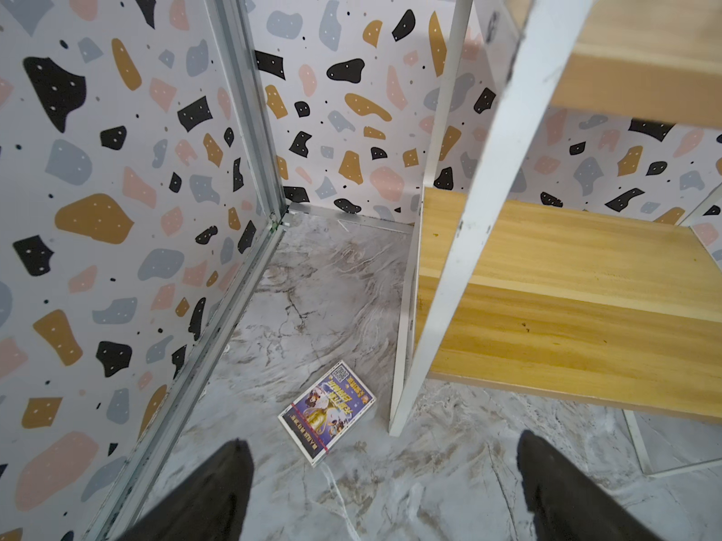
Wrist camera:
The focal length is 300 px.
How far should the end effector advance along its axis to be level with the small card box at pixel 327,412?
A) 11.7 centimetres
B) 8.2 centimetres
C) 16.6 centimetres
C) 16.6 centimetres
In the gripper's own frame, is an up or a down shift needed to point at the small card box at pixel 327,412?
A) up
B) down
B) down
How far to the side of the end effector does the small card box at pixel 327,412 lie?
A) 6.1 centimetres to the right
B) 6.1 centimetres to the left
B) 6.1 centimetres to the left
